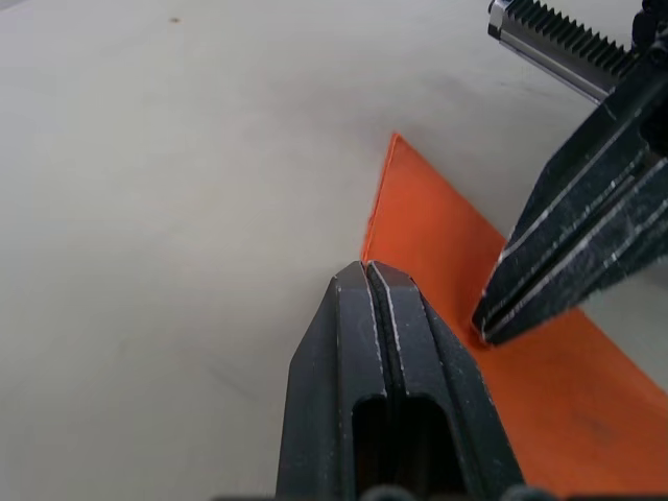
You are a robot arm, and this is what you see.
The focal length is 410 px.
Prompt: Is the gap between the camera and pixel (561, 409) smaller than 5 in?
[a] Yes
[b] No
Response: [a] Yes

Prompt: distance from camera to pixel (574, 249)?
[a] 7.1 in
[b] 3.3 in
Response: [b] 3.3 in

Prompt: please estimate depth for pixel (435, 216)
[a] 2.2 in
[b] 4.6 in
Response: [b] 4.6 in

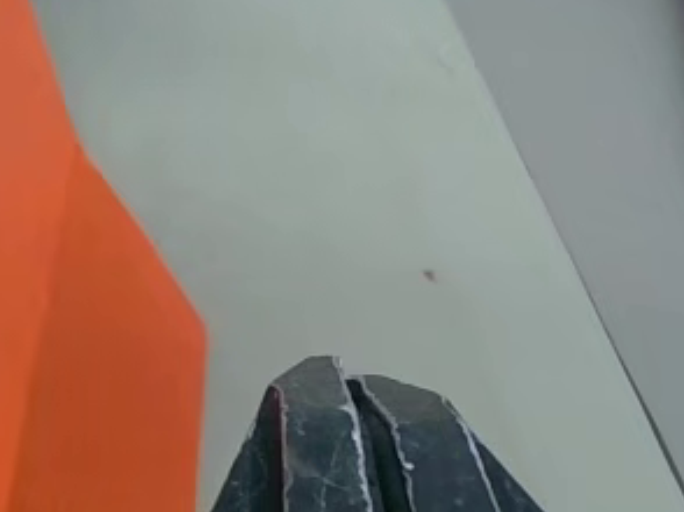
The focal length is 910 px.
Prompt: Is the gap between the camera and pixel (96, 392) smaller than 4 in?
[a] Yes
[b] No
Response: [b] No

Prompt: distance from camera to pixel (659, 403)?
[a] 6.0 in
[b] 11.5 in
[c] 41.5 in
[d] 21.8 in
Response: [b] 11.5 in

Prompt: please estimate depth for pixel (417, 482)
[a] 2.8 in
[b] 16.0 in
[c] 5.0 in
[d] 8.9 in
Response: [a] 2.8 in

